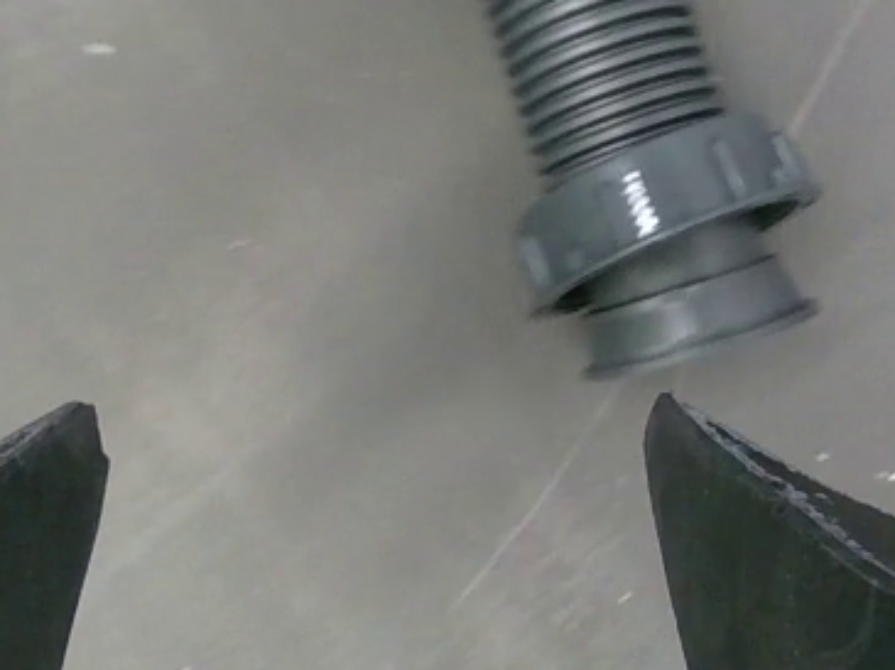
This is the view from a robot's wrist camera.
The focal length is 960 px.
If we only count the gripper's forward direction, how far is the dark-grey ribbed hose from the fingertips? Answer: approximately 5.8 cm
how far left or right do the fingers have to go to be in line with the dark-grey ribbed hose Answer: right 5.6 cm
